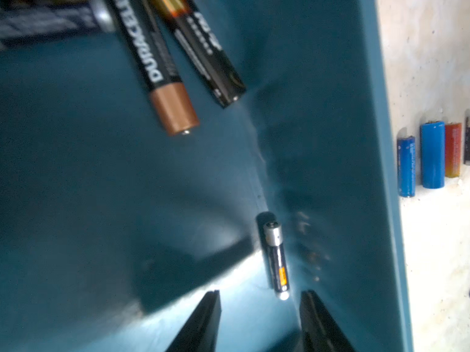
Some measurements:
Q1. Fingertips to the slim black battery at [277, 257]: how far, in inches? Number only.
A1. 1

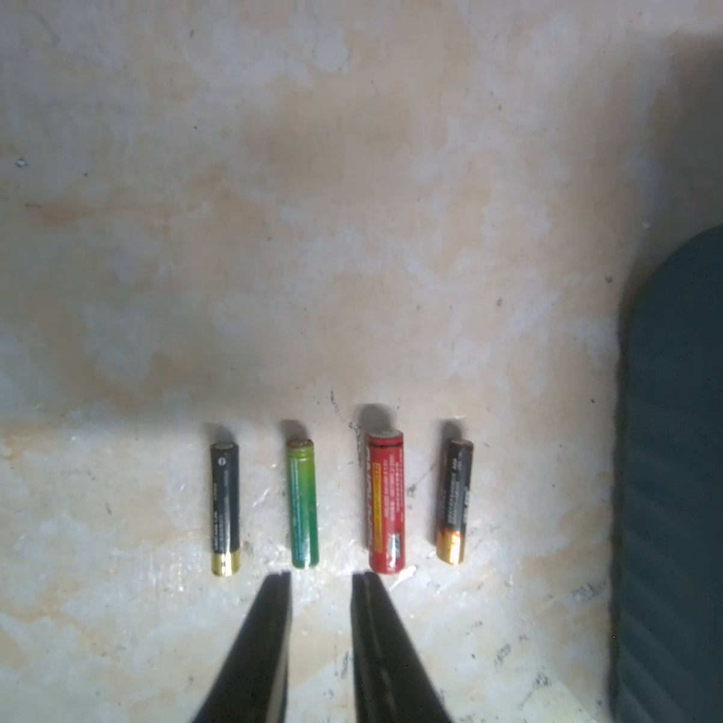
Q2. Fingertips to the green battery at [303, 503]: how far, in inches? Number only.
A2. 2

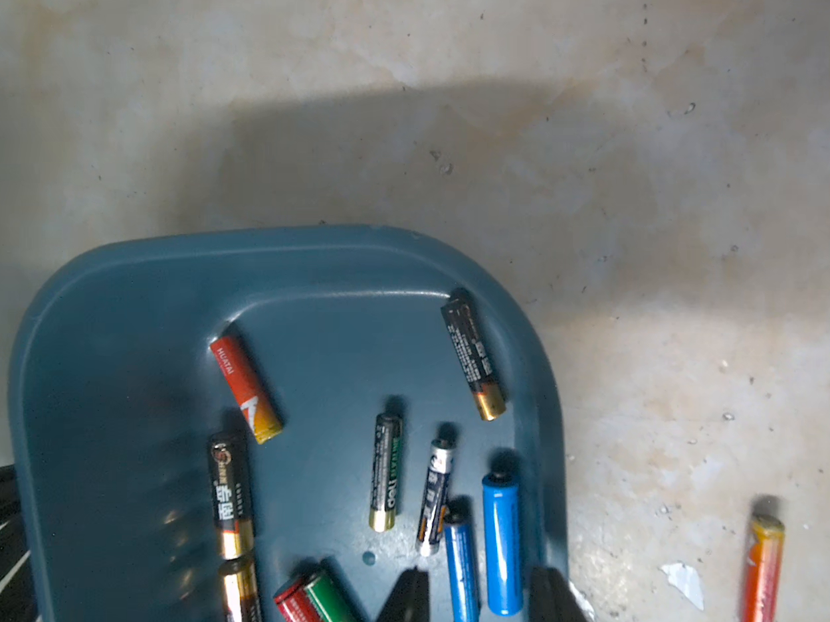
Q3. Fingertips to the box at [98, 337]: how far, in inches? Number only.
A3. 5

